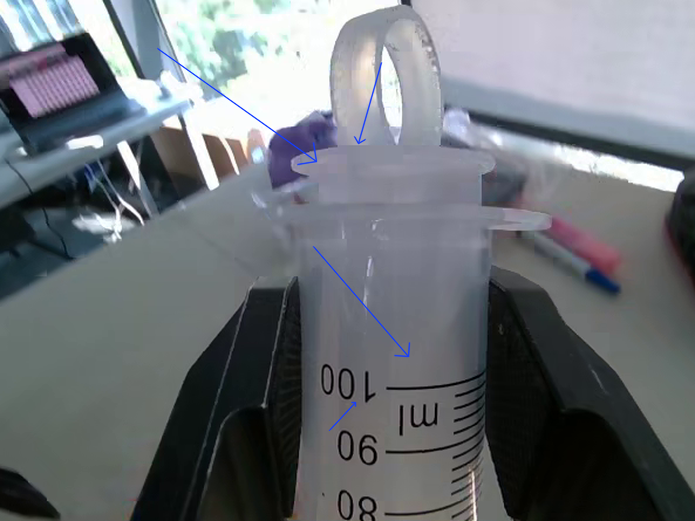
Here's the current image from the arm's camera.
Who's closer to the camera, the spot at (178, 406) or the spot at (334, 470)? the spot at (178, 406)
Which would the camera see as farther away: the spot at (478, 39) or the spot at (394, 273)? the spot at (478, 39)
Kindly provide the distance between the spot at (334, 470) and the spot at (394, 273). 1.5 inches
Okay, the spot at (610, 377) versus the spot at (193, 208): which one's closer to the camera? the spot at (610, 377)
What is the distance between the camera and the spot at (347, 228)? 3.1 inches
